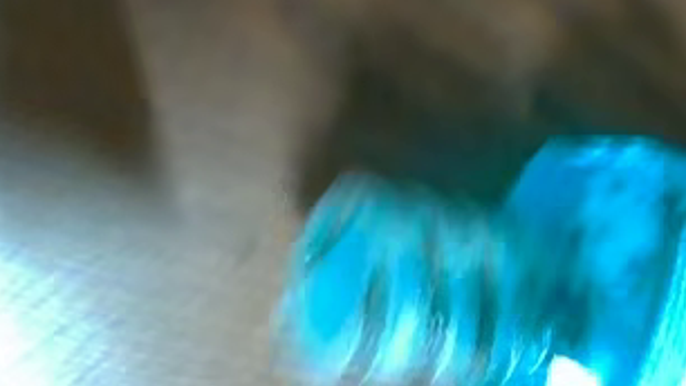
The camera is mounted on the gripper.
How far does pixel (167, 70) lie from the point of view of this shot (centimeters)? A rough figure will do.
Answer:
Pixel (167, 70) sits about 13cm away.
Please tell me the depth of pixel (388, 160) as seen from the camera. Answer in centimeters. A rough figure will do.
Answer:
About 14cm.
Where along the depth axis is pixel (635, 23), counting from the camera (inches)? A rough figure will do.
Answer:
I'd estimate 6in.
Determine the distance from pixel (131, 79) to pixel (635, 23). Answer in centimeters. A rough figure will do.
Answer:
Best guess: 10cm.
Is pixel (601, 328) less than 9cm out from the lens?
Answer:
No
